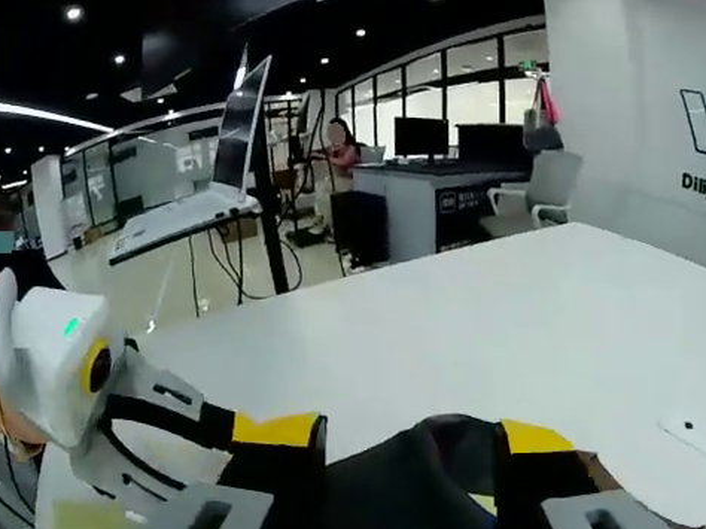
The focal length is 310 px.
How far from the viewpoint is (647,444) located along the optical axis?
0.13m

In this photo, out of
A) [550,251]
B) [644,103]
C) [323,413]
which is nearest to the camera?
[323,413]

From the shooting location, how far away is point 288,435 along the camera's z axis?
87 mm

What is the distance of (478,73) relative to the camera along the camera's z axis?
3.06 metres

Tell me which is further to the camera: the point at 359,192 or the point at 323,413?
the point at 359,192

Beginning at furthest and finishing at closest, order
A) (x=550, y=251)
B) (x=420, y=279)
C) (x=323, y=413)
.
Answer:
(x=550, y=251)
(x=420, y=279)
(x=323, y=413)

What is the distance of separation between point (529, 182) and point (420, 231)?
855 millimetres

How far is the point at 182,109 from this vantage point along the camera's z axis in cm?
454.8

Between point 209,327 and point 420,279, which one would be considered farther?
point 420,279

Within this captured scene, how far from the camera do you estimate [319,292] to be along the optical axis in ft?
1.51

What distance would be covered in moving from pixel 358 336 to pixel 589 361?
257 mm

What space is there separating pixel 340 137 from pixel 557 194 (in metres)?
2.00

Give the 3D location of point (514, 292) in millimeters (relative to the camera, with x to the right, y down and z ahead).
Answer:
(227, 39, 400)

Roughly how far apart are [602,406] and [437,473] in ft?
0.55

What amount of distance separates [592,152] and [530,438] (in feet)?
7.99

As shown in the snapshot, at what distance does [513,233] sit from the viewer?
160.7 cm

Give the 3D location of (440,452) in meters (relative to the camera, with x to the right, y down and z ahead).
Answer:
(0.056, 0.129, 0.182)

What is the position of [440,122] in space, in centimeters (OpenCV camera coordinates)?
(74.8, -129.9, 256.6)

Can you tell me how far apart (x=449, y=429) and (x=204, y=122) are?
236.71 inches

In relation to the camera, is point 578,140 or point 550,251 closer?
point 550,251

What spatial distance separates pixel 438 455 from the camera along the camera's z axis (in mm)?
176

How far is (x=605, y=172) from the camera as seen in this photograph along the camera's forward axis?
162.6 centimetres

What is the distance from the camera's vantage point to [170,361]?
324 millimetres
